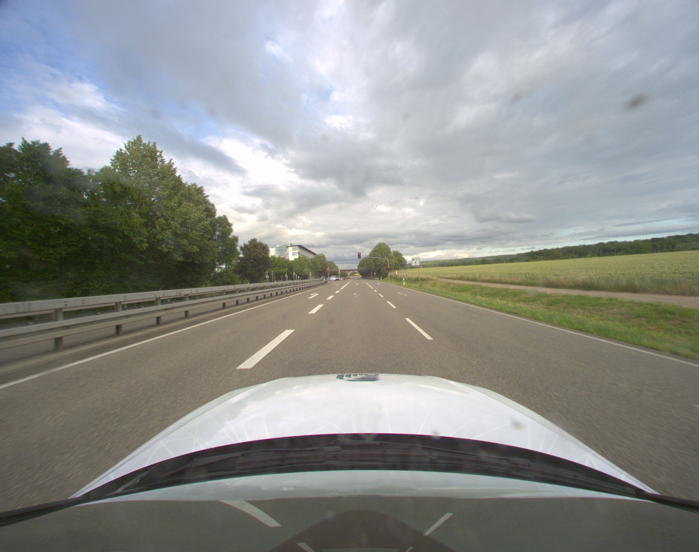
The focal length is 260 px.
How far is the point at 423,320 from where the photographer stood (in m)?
8.47

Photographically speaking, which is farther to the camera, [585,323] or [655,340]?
[585,323]

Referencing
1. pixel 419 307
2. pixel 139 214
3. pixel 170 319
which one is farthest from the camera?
pixel 139 214

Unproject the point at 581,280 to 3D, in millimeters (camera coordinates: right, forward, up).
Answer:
(14370, 16561, -367)

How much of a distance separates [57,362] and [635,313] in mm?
15666

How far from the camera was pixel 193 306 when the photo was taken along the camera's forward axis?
9228mm

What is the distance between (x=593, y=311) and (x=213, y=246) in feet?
103

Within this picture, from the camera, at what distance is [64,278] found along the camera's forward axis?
1671cm

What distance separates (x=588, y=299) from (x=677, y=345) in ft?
25.3

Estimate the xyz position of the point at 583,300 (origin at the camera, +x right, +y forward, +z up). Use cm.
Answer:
(1011, 1155, -114)

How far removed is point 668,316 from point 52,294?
29.4m

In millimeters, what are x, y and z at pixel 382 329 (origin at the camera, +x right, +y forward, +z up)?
(779, 7156, -1481)

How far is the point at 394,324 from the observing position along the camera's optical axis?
313 inches

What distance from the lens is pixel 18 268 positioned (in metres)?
14.8

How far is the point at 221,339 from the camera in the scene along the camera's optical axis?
6.34m

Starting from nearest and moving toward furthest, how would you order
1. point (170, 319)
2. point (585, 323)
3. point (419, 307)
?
1. point (585, 323)
2. point (170, 319)
3. point (419, 307)

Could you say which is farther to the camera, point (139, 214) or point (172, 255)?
point (172, 255)

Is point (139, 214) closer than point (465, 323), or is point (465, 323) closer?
point (465, 323)

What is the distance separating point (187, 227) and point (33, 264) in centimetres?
960

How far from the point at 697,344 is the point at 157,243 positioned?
29.3 m

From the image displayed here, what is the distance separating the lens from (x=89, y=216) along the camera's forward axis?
51.4 ft

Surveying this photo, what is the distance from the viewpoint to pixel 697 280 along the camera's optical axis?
1151 cm

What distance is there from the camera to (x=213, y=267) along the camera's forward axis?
110ft
